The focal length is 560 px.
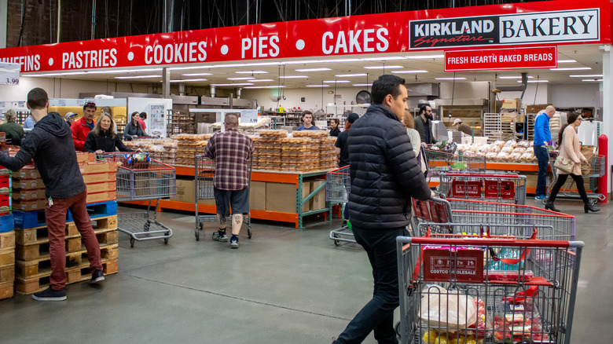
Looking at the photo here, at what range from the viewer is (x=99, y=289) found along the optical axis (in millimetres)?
4863

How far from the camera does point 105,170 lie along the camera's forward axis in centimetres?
534

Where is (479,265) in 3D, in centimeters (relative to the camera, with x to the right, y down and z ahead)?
(77, 41, 247)

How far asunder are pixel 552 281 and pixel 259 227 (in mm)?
5737

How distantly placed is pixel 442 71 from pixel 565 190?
5.88 m

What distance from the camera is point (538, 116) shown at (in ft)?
33.7

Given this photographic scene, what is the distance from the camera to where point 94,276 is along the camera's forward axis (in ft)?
16.2

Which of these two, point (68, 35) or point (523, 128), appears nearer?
point (523, 128)

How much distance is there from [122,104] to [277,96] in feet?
35.3

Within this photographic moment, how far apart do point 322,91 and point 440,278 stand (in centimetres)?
2266

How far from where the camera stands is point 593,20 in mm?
9203

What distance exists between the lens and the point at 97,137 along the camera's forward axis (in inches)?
299

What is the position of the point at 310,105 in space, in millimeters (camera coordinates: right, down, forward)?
(199, -3061, 25719)

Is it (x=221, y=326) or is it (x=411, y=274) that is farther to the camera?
(x=221, y=326)

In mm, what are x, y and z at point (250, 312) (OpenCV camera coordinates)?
(-432, 1078, 4289)

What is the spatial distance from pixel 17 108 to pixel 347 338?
1565 centimetres

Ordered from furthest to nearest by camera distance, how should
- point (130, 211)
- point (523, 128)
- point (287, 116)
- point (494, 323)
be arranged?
1. point (287, 116)
2. point (523, 128)
3. point (130, 211)
4. point (494, 323)

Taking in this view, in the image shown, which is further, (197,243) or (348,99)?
(348,99)

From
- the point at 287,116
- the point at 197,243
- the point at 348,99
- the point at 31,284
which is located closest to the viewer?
the point at 31,284

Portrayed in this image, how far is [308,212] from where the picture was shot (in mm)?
8109

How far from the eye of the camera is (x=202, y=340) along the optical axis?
3695 millimetres

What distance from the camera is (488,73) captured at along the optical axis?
1689 centimetres

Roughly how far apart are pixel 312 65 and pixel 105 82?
11.2 metres
